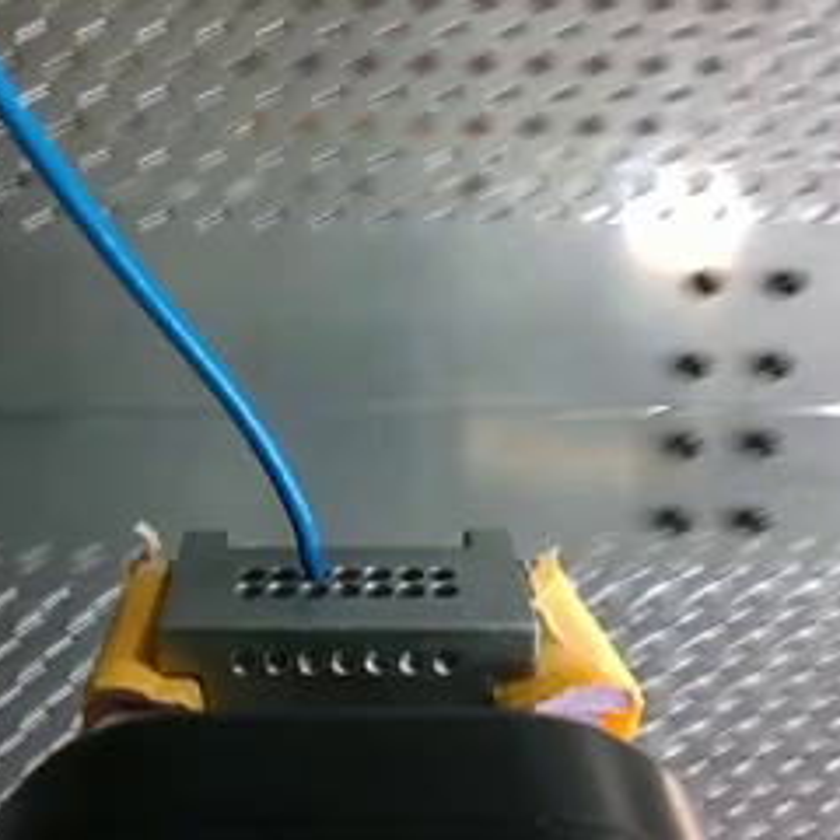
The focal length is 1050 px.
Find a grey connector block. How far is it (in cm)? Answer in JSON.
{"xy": [404, 635], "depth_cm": 11.0}
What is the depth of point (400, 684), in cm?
11.1
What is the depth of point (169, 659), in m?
0.111
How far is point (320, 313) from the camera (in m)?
0.382
